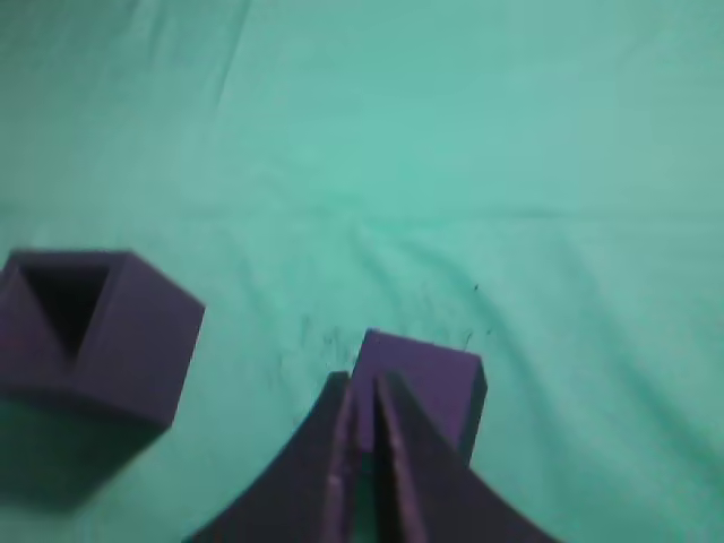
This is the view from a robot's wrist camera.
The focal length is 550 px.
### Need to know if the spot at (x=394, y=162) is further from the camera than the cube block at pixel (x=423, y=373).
yep

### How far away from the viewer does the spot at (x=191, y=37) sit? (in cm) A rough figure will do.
~51 cm

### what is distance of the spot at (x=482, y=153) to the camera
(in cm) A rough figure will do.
~36 cm

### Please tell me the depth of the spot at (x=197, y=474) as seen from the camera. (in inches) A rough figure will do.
~12 in

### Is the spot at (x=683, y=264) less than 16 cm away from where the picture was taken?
nope

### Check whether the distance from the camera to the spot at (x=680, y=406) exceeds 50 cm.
nope

